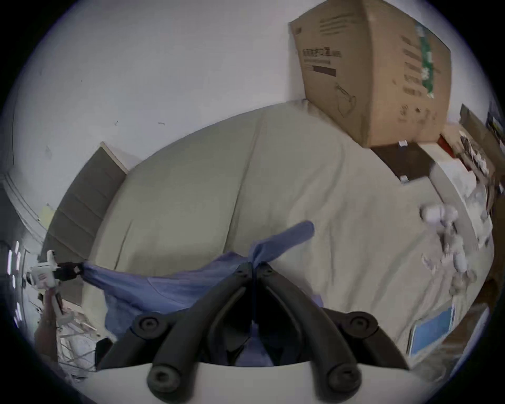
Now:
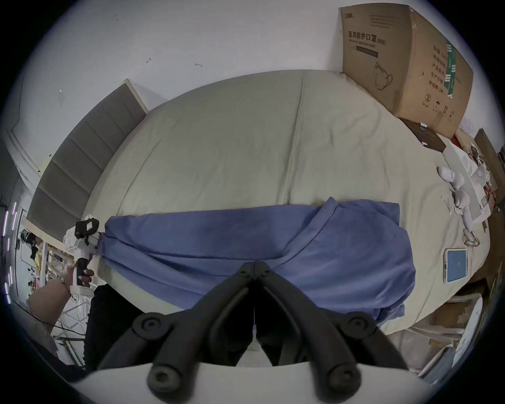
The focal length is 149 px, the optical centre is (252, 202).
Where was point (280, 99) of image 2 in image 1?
[227, 167]
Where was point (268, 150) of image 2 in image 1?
[205, 252]
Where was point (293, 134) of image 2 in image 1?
[230, 227]
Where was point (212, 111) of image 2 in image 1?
[169, 188]
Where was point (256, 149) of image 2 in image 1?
[195, 249]
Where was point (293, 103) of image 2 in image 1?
[239, 171]
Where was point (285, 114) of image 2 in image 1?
[227, 193]
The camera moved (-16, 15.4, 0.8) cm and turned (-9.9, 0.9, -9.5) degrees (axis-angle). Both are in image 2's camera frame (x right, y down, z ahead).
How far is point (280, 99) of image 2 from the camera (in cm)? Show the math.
Same point in image 1: (227, 167)
Lens distortion: too large to triangulate
Depth by eye: about 43.9 cm
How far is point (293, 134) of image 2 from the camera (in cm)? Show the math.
Same point in image 1: (230, 227)
Lens distortion: too large to triangulate
Depth by eye: about 32.8 cm
